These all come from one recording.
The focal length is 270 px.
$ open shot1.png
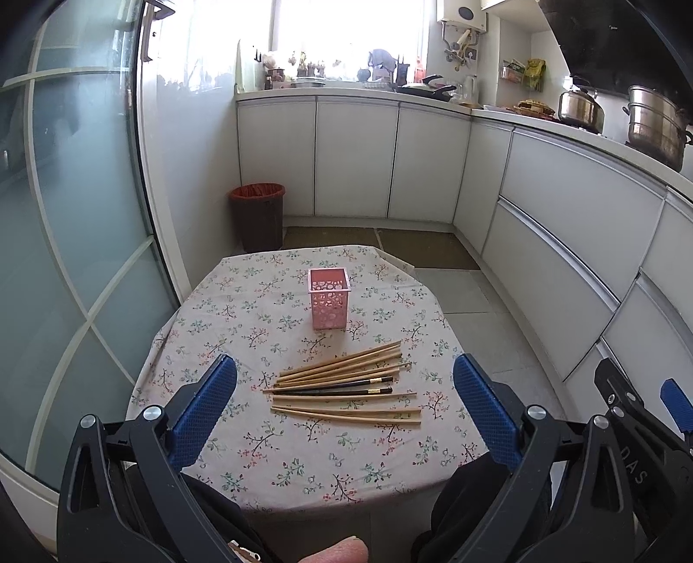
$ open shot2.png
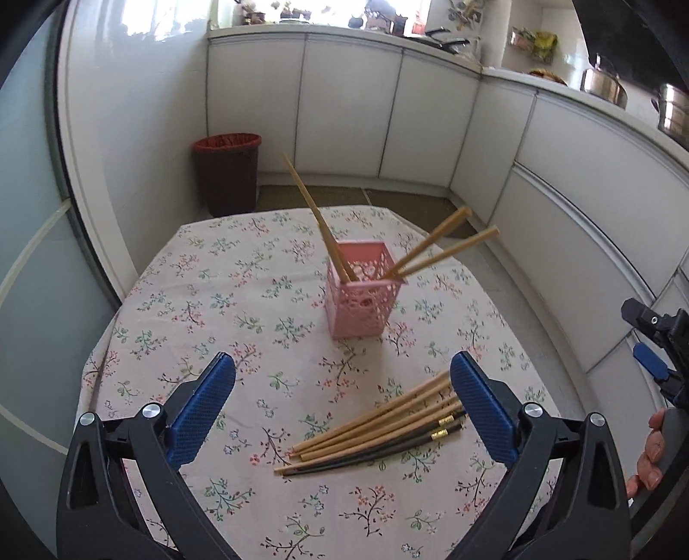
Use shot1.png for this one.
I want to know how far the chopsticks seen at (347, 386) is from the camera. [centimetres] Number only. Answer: 42.7
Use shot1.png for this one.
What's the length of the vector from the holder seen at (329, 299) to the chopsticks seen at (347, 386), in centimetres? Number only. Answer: 16.0
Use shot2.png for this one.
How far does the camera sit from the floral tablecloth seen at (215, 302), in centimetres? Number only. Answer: 34.3
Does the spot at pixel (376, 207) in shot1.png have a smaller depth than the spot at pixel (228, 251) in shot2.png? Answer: No
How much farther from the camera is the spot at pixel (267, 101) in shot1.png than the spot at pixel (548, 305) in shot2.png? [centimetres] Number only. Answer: 33.6
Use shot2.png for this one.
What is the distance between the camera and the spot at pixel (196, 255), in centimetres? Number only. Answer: 40.5
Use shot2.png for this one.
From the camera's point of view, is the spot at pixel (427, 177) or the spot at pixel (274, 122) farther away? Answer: spot at pixel (427, 177)
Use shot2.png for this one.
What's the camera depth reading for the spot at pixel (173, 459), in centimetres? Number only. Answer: 5.0
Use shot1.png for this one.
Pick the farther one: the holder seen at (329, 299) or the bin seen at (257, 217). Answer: bin
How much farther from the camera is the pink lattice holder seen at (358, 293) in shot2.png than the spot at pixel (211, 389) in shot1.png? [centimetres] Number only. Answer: 18.6
